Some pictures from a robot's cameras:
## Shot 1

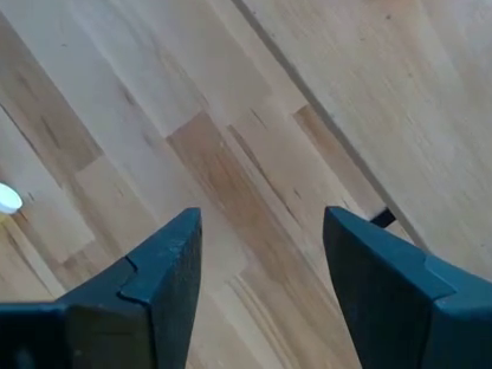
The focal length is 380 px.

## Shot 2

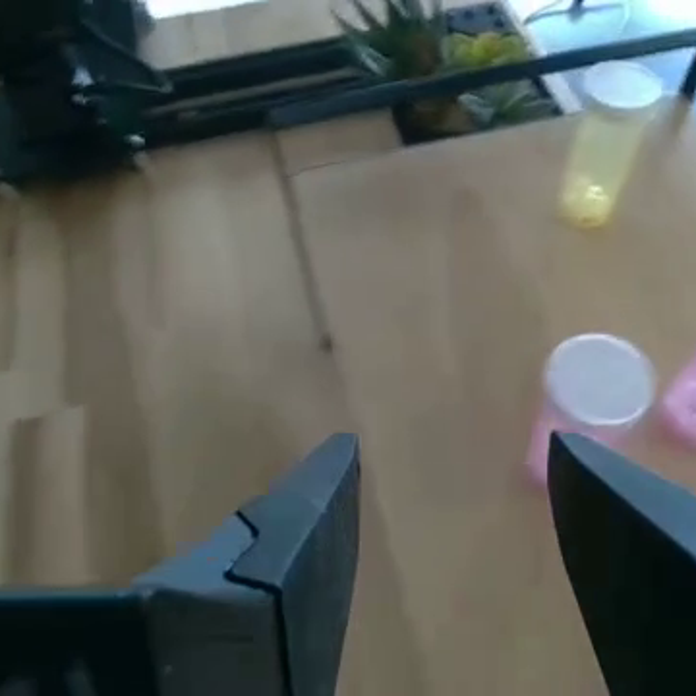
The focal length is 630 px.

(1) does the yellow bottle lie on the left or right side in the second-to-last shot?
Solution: Left
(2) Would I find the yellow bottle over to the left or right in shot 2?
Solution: Right
